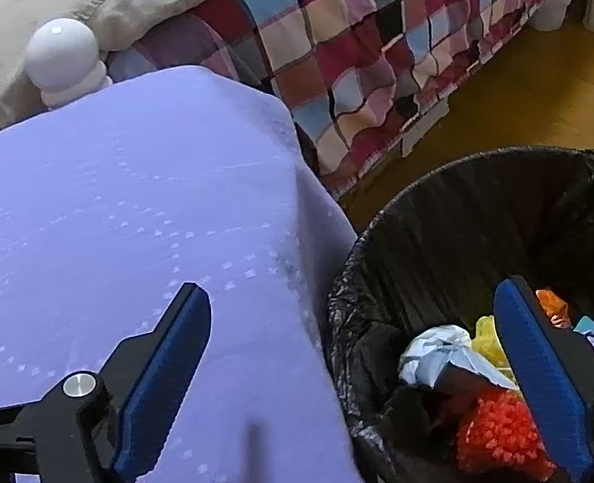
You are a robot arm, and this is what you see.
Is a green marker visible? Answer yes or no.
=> no
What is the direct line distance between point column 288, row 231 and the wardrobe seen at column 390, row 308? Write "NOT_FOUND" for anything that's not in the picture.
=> NOT_FOUND
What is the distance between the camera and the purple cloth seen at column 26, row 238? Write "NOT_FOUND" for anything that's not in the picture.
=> ~215 millimeters
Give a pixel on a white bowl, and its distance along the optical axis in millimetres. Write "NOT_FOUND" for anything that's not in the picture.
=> NOT_FOUND
